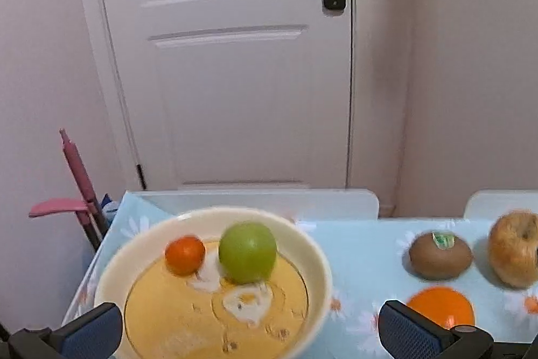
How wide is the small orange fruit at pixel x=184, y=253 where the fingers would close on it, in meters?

Somewhere near 0.038 meters.

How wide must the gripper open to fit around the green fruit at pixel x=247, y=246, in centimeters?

Around 5.0 centimeters across.

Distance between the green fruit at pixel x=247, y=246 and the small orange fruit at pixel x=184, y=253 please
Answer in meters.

Roughly 0.060 meters in a straight line.

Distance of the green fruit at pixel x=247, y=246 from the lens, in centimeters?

It's 34.3 centimeters away.

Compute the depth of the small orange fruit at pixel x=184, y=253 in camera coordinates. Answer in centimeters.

The camera is 36.0 centimeters from the small orange fruit at pixel x=184, y=253.

